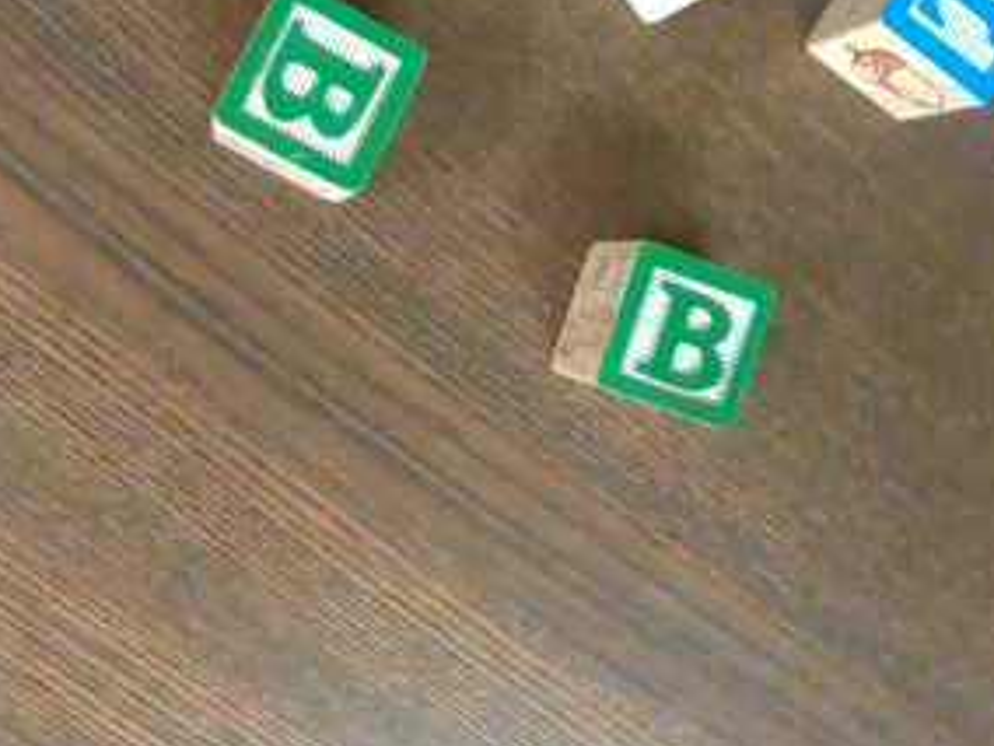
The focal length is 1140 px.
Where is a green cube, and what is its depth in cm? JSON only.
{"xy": [327, 75], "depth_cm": 20.6}
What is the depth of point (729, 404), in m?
0.224
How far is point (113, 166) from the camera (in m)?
0.230
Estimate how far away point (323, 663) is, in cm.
24.4
